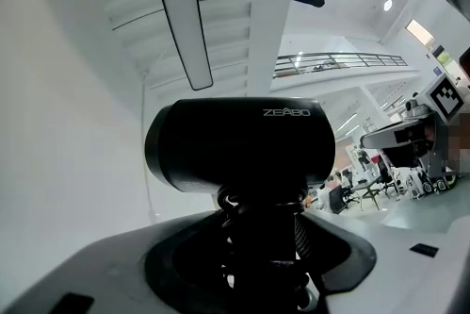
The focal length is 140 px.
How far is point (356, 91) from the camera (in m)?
2.569
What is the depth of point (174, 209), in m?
0.965
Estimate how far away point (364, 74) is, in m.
2.474
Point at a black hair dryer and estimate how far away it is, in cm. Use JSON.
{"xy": [241, 148], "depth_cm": 9.6}
